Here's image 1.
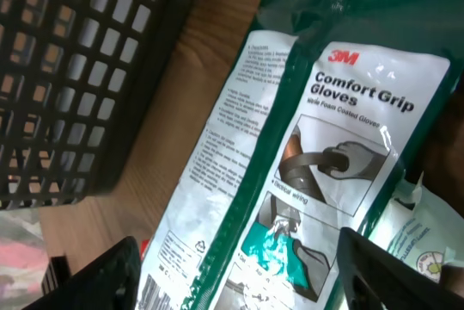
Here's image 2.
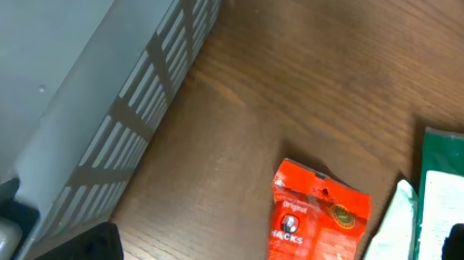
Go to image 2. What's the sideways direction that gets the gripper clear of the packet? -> Left.
